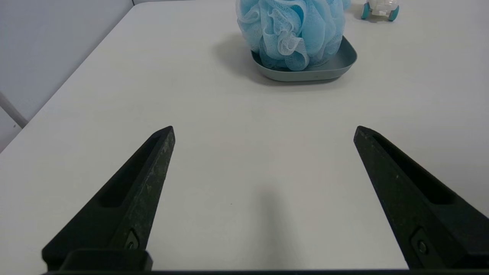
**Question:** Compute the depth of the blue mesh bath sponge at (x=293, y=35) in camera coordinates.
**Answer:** 25.9 cm.

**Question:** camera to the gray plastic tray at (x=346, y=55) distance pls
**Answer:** 32.2 cm.

